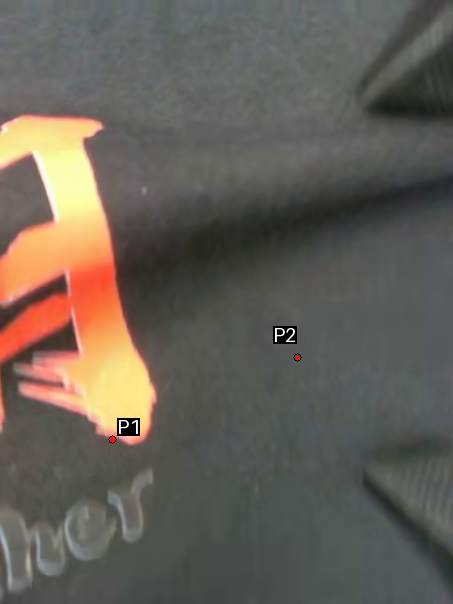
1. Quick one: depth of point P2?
Maybe 11.4 cm.
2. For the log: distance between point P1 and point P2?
My estimate is 3.9 cm.
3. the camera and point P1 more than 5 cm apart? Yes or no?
yes
